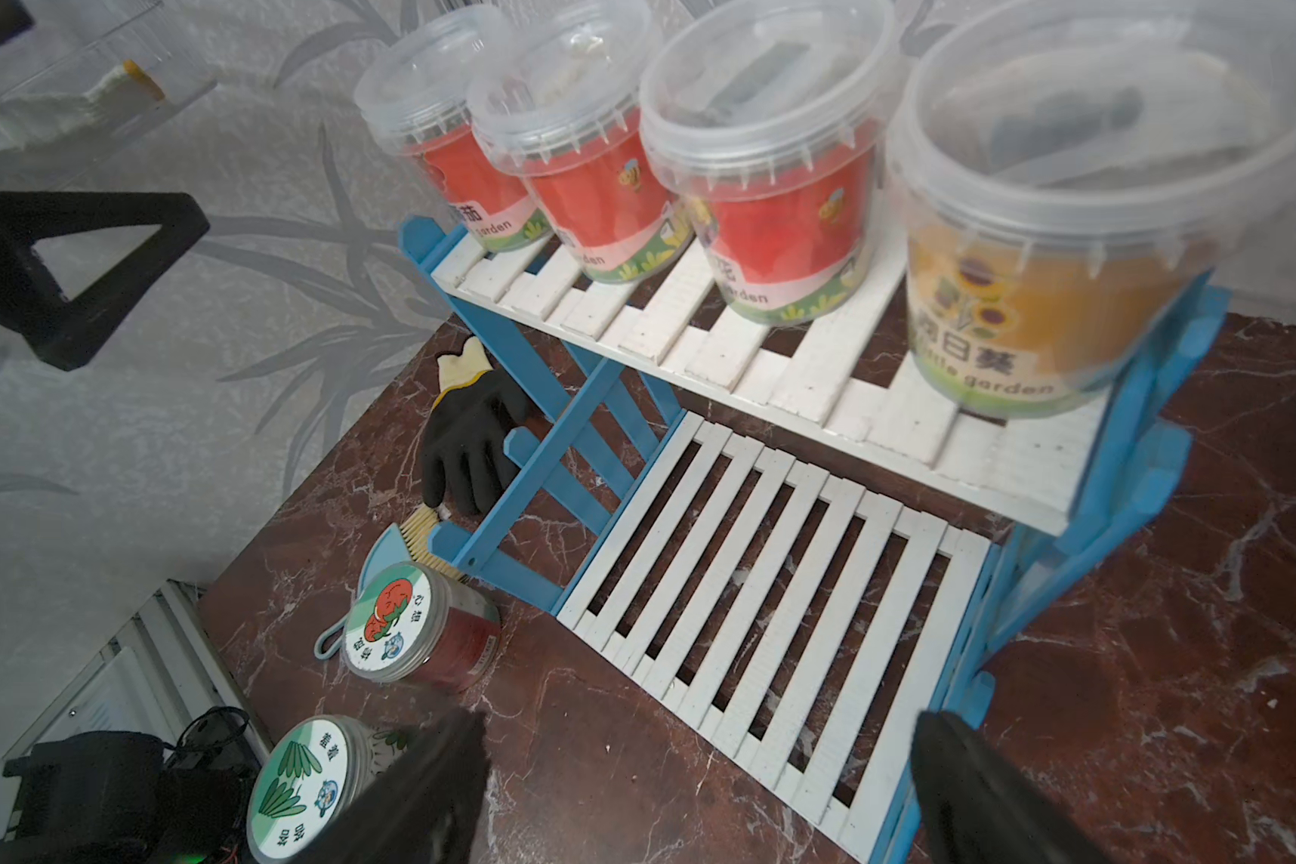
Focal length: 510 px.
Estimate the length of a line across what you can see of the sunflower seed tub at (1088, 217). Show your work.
Physical span ~ 6.7 cm
Edge pixels: (959, 27), (1204, 272)
Span in the image = sqrt((1204 - 959)**2 + (272 - 27)**2) = 346 px
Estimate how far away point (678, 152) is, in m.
0.124
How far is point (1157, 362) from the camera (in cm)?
12.7
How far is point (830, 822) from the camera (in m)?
0.316
